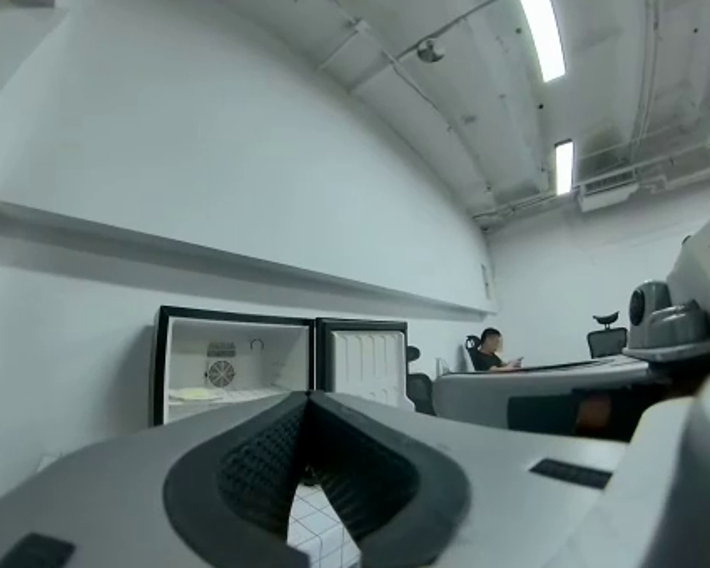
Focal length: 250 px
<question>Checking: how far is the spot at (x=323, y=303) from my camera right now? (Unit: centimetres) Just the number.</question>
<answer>128.3</answer>
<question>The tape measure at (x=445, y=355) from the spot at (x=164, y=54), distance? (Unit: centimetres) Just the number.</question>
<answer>can't see any tape measure</answer>
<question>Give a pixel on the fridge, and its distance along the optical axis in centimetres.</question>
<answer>(x=234, y=368), 70.2 cm</answer>
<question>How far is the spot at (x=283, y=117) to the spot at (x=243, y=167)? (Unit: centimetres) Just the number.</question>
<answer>45.4</answer>
